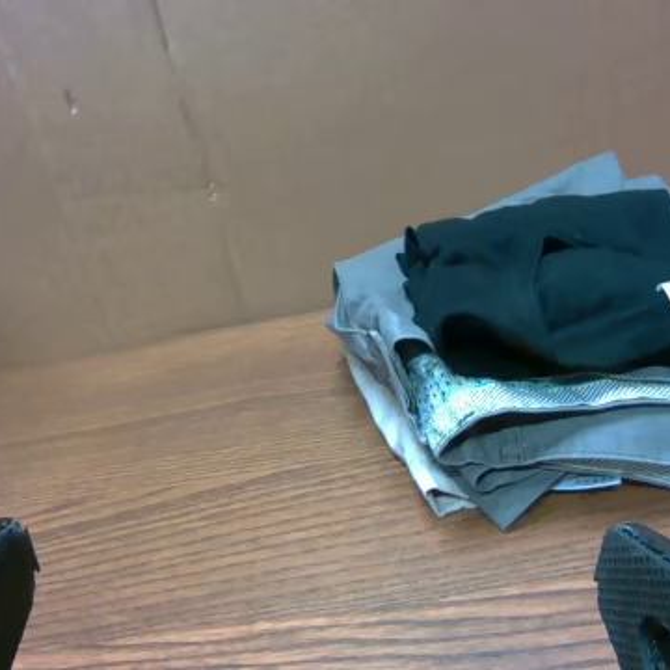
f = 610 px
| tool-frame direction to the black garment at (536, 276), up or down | down |
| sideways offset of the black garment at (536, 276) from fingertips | 12.5 cm to the right |
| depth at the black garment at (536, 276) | 34.5 cm |
